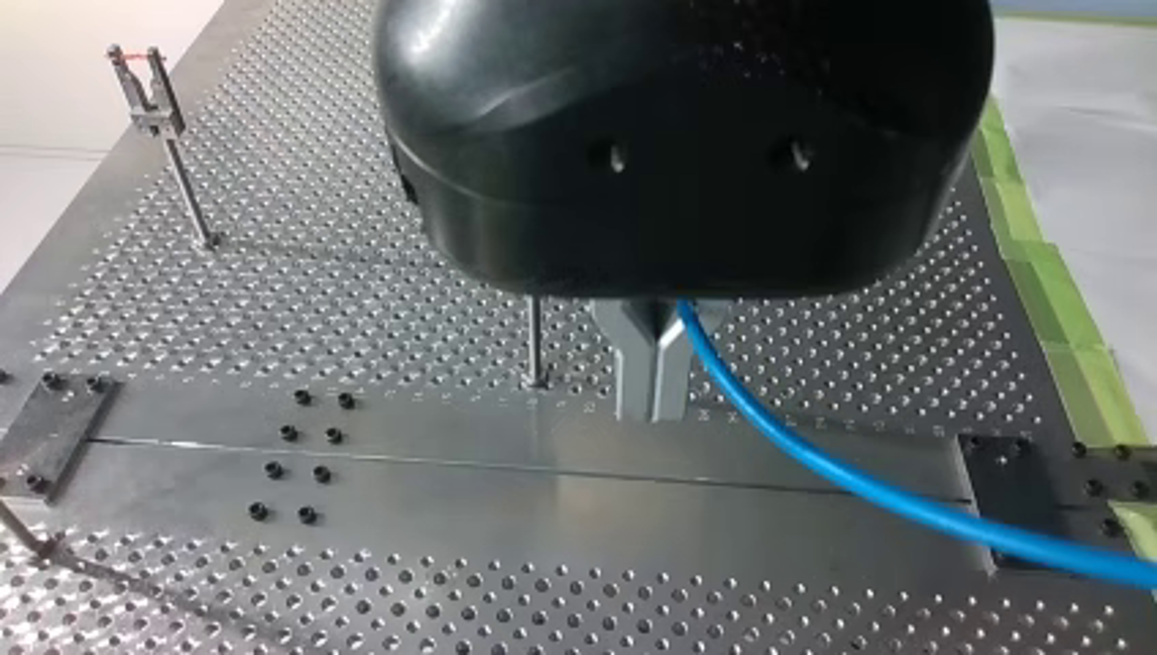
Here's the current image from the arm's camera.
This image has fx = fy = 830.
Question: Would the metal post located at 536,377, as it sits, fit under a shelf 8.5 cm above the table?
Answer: yes

